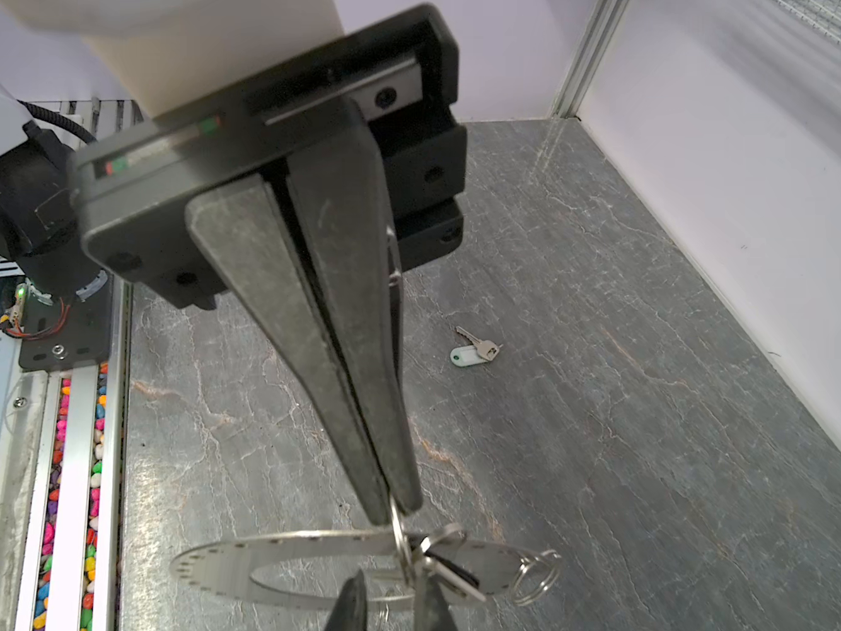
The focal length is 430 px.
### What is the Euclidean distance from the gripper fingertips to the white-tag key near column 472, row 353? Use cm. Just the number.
38.2

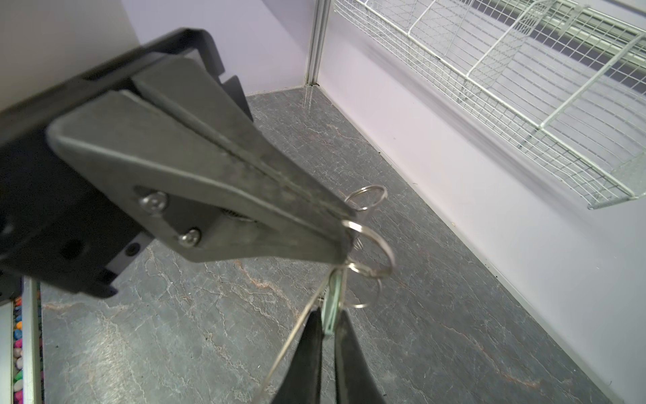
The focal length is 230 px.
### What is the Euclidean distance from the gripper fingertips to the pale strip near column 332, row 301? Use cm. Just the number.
1.6

